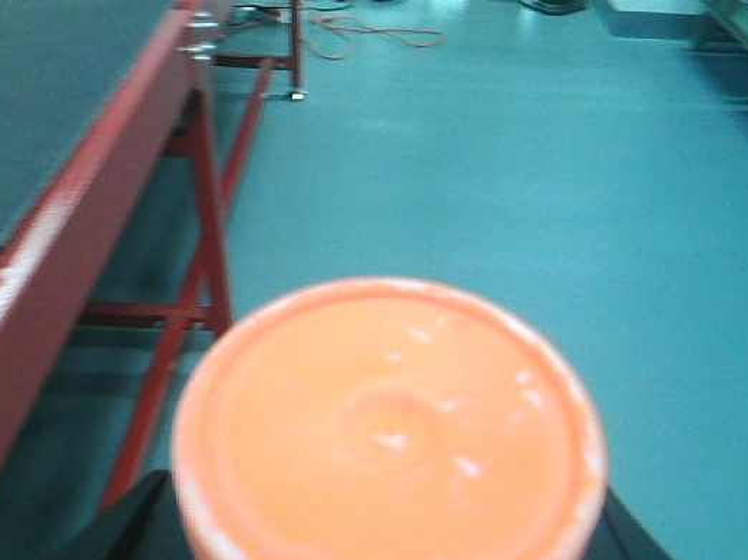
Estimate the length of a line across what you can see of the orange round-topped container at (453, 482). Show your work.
Physical size: about 5.3 cm
Opposite edges: (175, 482), (605, 482)
Apparent size = 605 - 175 = 430 px
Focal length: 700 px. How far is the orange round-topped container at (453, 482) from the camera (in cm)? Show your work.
Depth = focal length * physical size / apparent size = 700 * 5.3 / 430 = 8.6 cm
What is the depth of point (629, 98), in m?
2.614
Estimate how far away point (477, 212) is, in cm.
202.1
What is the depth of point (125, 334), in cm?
159.8
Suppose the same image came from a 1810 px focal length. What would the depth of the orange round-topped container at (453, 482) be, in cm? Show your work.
Depth = focal length * physical size / apparent size = 1810 * 5.3 / 430 = 22.3 cm
